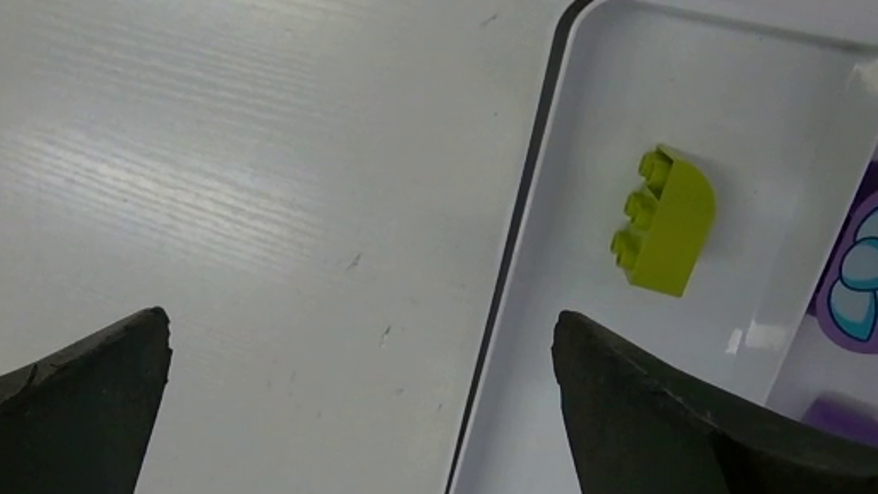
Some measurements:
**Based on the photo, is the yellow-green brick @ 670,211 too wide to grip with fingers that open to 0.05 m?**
no

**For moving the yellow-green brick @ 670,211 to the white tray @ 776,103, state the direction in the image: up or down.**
up

